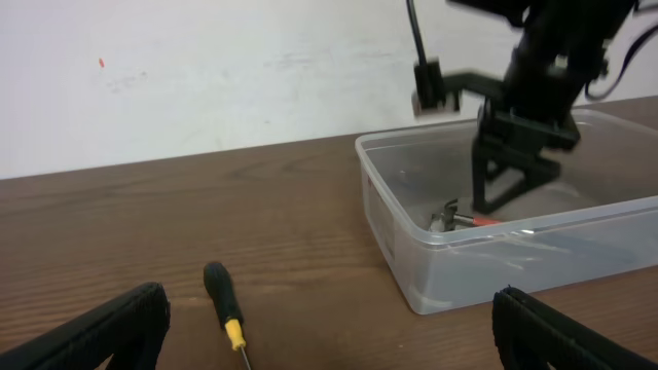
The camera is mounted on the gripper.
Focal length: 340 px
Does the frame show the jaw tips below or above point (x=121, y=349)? above
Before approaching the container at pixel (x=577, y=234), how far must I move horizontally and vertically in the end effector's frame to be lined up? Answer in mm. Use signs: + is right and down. (+197, +79)
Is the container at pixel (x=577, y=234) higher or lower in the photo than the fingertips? higher
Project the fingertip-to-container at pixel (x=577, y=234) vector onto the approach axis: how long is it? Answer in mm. 150
